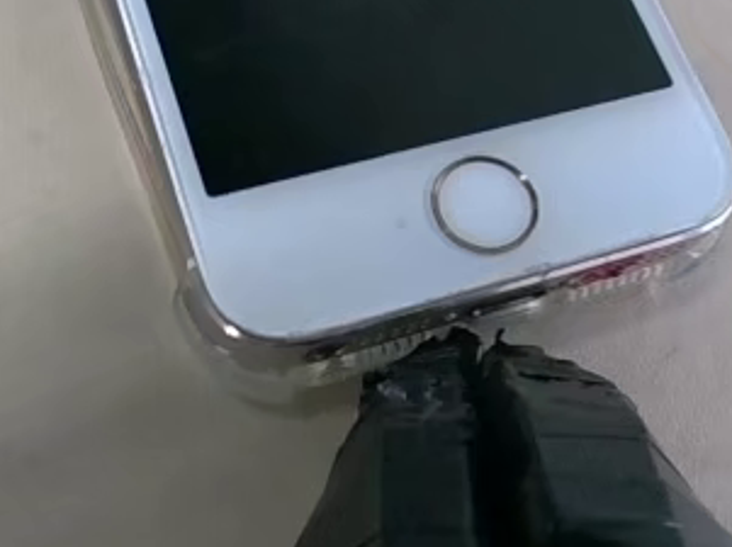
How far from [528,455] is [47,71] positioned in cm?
6.7

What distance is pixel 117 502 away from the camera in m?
0.091

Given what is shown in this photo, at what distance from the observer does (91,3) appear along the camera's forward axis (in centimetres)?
10.3

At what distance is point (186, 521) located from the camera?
0.091 m

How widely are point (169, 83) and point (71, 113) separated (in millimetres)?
14

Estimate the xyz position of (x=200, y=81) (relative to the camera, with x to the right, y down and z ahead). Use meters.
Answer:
(-0.016, -0.019, 0.096)

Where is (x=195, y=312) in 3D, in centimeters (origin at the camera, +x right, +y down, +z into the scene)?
(-1.6, 0.4, 9.1)

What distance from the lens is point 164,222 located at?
94mm

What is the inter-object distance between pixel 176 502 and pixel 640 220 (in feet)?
0.177

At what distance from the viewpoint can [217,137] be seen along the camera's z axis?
0.307 ft

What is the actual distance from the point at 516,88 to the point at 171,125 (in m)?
0.036

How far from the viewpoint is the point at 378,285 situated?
0.298 feet

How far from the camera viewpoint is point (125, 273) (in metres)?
0.098

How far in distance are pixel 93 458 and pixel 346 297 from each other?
0.095ft

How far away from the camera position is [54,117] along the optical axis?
0.335 feet

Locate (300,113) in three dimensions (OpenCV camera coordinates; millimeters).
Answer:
(-6, -16, 96)

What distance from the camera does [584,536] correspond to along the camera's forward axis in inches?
2.42
